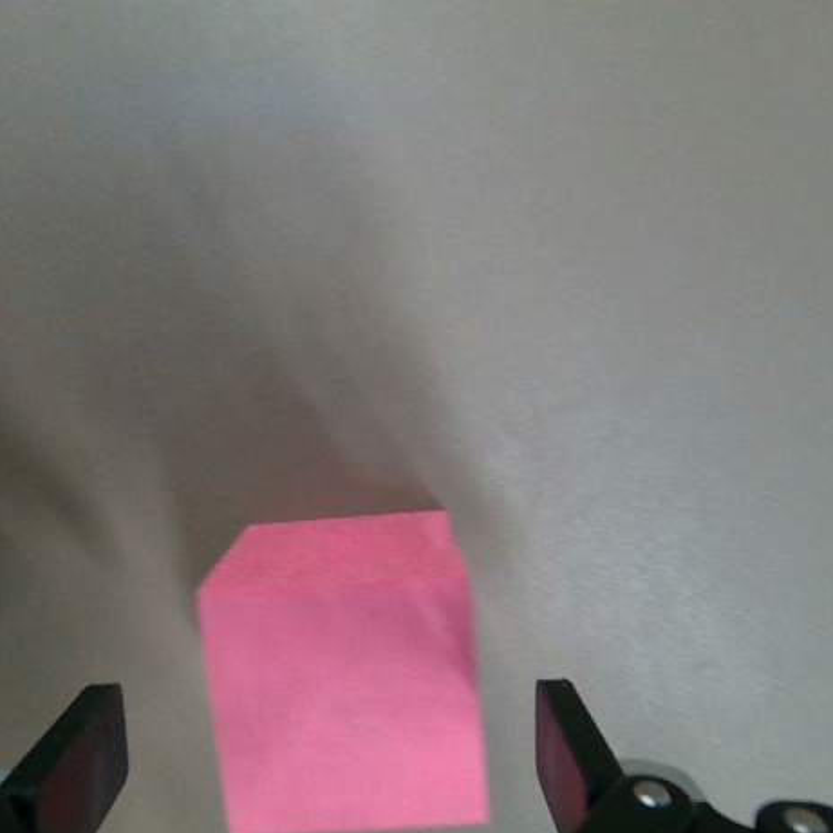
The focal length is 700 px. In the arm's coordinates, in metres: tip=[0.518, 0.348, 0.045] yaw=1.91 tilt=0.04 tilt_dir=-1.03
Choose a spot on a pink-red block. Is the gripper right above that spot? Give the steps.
Pink-red block: at (347, 694)
Going straight down, the gripper lands at: (332, 691)
Error right in the picture ~ 0.005 m
Error up in the picture ~ 0.005 m
Picture right, in the arm's axes = (cos(yaw), sin(yaw)) = (cos(1.91), sin(1.91)) = (-0.333, 0.943)
Picture up, in the arm's axes = (-sin(yaw), cos(yaw)) = (-0.943, -0.333)
Move = error right * picture right + error up * picture up = 0.005 * (-0.333, 0.943) + 0.005 * (-0.943, -0.333) = (-0.006, 0.003) m
Goal = tip + move = (0.518, 0.348) + (-0.006, 0.003) = (0.512, 0.351) m
Length of the move = sqrt((-0.006)**2 + 0.003**2) = 0.007 m
Lined up (within 0.02 m)? 0.007 < 0.02, so yes
